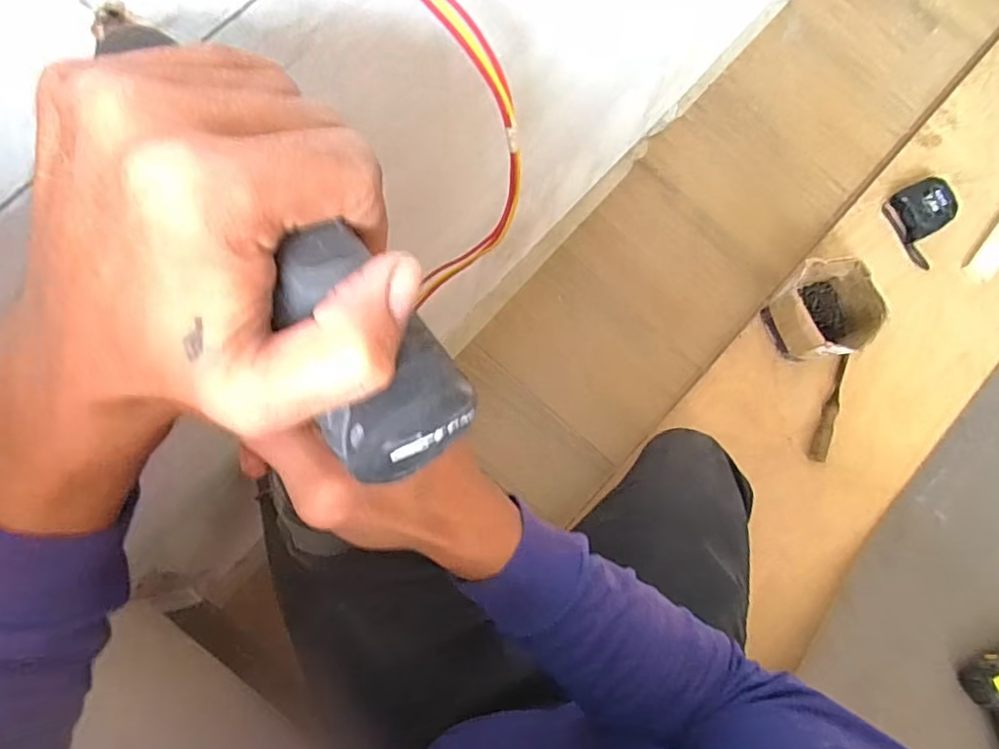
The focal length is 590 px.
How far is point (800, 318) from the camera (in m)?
0.79
